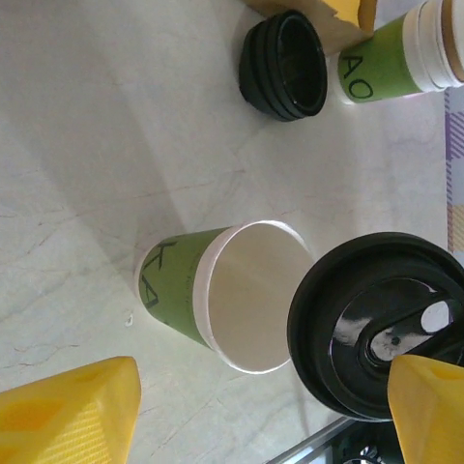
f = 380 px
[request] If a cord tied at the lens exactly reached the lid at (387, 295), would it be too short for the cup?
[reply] yes
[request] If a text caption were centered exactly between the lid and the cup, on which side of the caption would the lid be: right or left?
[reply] right
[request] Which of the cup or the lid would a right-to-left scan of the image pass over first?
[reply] the lid
